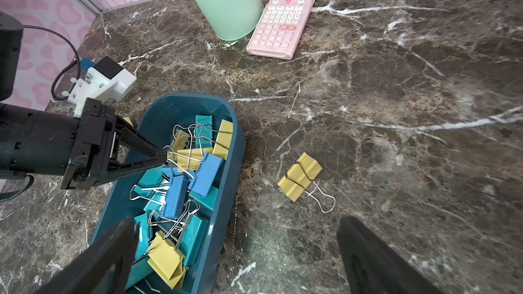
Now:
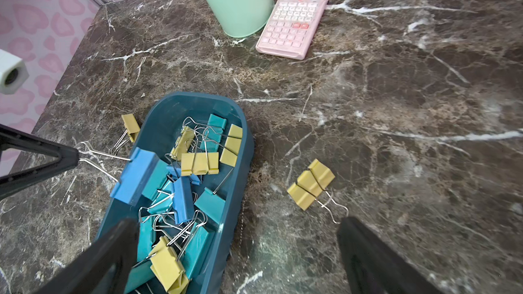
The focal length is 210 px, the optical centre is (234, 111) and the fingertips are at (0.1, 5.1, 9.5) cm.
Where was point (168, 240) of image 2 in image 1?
[164, 233]
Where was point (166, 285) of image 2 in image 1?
[166, 275]
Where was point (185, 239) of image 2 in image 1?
[180, 230]
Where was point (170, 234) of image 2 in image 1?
[166, 227]
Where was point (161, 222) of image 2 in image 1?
[157, 217]
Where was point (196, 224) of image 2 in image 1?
[189, 213]
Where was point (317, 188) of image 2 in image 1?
[305, 179]
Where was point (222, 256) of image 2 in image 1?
[216, 249]
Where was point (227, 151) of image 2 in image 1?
[218, 146]
